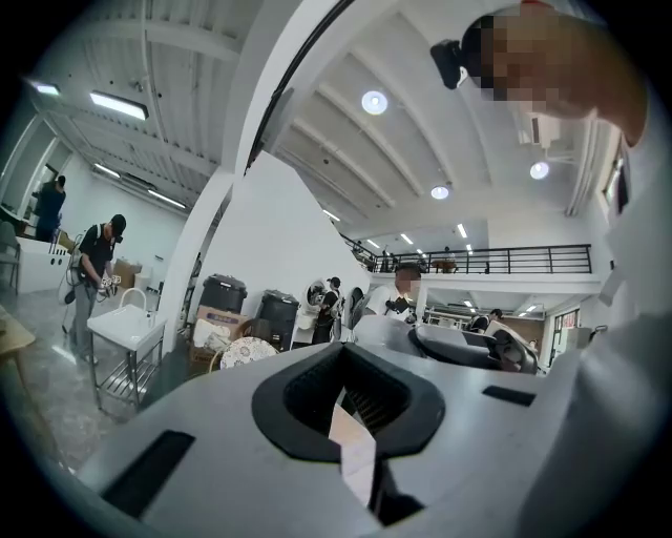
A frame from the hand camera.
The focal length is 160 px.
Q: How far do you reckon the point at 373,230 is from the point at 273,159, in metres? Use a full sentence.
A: The 3D distance between the point at 373,230 and the point at 273,159 comes to 5.416 metres.
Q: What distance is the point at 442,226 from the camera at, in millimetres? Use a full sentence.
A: The point at 442,226 is at a depth of 5424 millimetres.
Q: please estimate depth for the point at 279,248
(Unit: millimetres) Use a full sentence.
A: The depth of the point at 279,248 is 2936 millimetres.
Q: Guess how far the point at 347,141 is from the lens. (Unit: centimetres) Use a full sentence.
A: The camera is separated from the point at 347,141 by 443.5 centimetres.
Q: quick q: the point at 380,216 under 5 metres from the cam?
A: no
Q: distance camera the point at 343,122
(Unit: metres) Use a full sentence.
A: The distance from the camera to the point at 343,122 is 3.772 metres.
